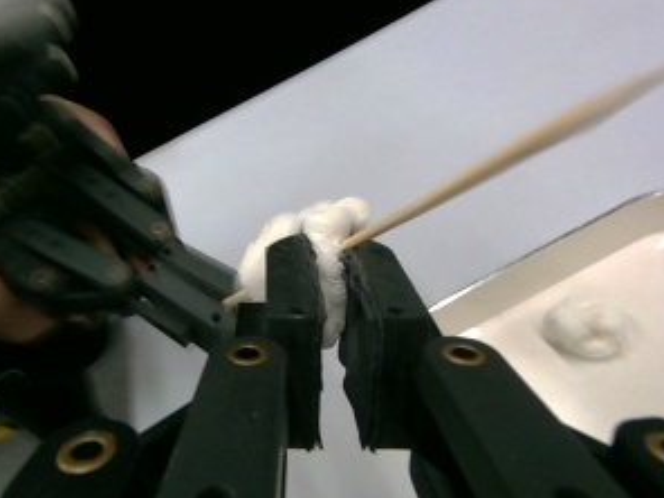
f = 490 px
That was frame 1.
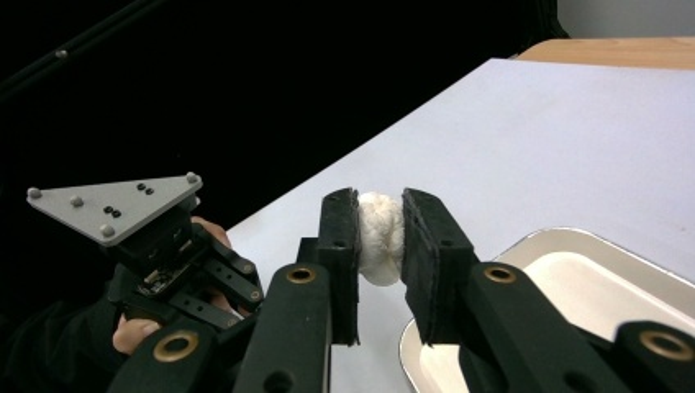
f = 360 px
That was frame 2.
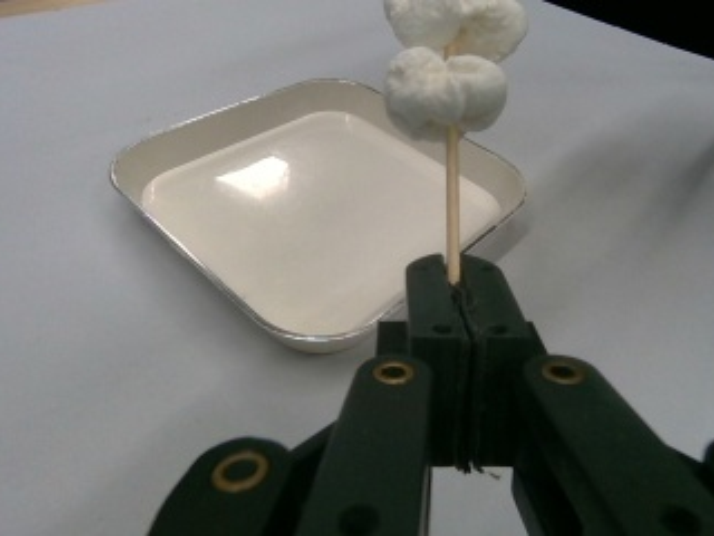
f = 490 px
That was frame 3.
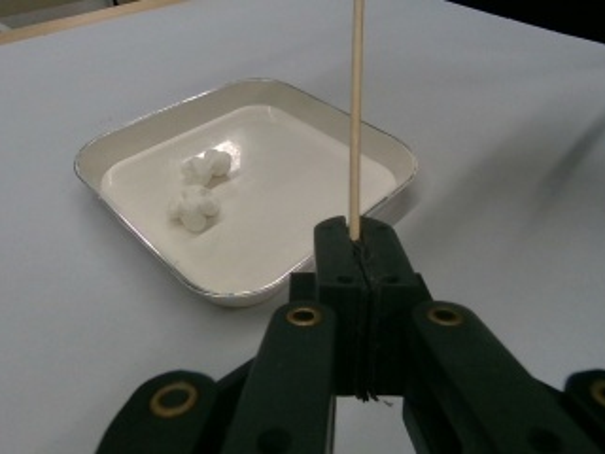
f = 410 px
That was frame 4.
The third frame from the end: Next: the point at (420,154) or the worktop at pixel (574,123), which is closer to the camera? The worktop at pixel (574,123).
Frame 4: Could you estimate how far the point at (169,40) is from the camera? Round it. Roughly 15 in.
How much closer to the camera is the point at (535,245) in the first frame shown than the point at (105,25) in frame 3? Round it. 5 in.
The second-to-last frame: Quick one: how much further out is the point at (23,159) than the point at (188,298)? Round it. Roughly 2 in.
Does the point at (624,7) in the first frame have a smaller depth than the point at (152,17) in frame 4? Yes.
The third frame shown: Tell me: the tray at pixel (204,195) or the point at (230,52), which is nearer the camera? The tray at pixel (204,195).
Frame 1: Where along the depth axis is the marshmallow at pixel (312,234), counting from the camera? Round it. Roughly 5 in.
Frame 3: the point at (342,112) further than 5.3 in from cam Yes.
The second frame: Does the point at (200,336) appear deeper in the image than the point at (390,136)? No.
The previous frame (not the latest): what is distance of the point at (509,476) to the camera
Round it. Roughly 6 in.
